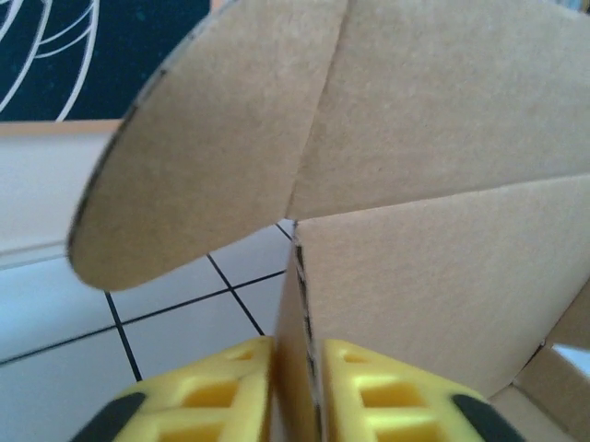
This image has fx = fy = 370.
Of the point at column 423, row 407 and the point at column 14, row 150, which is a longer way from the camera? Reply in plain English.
I think the point at column 14, row 150.
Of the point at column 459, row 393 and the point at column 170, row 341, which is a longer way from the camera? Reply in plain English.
I think the point at column 170, row 341.
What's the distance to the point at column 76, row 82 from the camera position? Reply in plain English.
About 300 mm from the camera.
